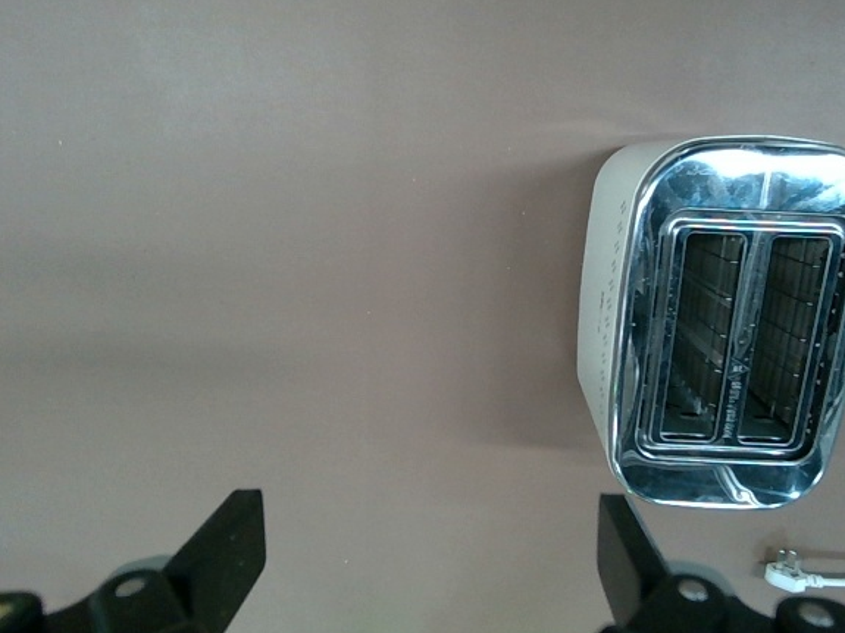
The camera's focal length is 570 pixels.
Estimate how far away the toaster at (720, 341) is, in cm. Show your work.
Actual size ≈ 24.5 cm
Edges: (702, 505), (743, 136)
Size in the image = √((743 - 702)² + (505 - 136)²) = 371 px
Depth = focal length · actual size / size in the image = 570 · 24.5 / 371 = 37.6 cm
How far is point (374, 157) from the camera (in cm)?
51.1
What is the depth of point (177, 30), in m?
0.49
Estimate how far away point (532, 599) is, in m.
0.62
